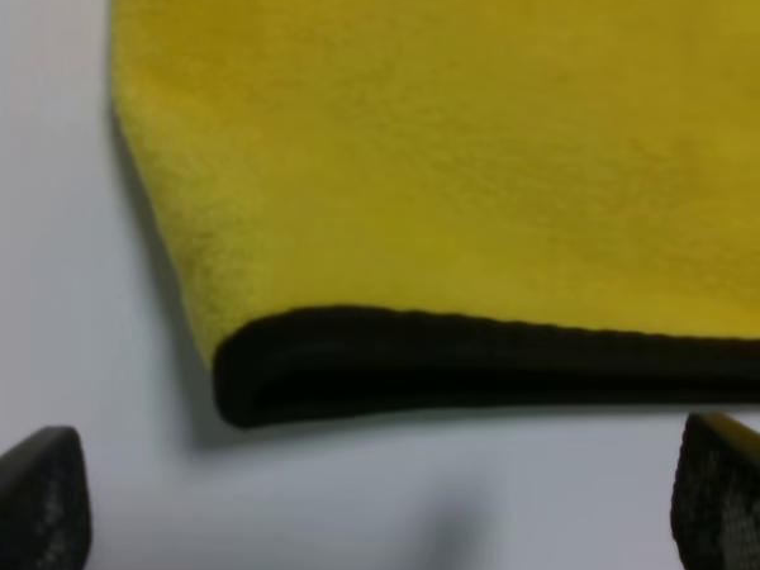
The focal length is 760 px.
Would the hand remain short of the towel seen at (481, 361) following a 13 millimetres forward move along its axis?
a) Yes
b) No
a

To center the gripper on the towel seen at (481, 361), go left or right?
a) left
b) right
b

